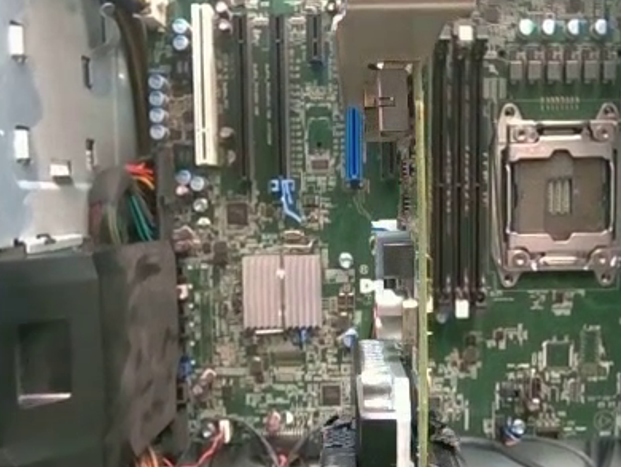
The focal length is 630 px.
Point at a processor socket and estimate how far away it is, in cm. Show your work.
Location: (558, 168)
Edges: (558, 120), (558, 270)
Size in the image = 270 − 120 = 150 px
Real size ≈ 8.4 cm
Distance = focal length × real size ÷ size in the image = 630 × 8.4 ÷ 150 = 35.3 cm
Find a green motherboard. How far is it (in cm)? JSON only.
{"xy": [572, 40], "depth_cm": 34.6}
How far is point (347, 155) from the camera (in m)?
0.35
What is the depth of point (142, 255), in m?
0.29
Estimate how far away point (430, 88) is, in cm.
34.5
